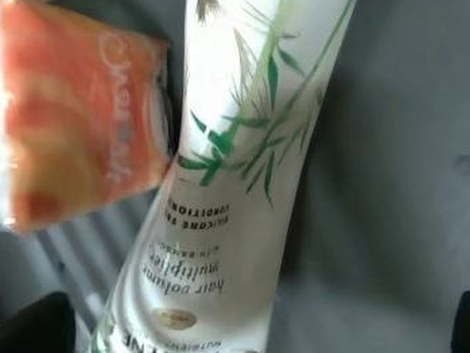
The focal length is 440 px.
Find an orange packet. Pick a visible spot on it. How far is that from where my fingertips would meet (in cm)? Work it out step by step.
Where the fingertips would meet: pixel (252, 317), depth ≈ 9.5 cm
Orange packet: pixel (41, 115), depth ≈ 9.9 cm
Ahead = object depth - fingertip depth = 9.9 - 9.5 = 0.4 cm
Right of the fingertips ≈ -4.8 cm
Down from the fingertips ≈ -4.4 cm
Straight-line distance = sqrt(ahead^2 + right^2 + down^2) = sqrt(0.4^2 + (-4.8)^2 + (-4.4)^2) = 6.5 cm
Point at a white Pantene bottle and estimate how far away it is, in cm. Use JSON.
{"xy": [248, 148], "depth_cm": 11.8}
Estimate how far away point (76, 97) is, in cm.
10.8
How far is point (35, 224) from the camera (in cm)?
10.0
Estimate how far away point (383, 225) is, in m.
0.155
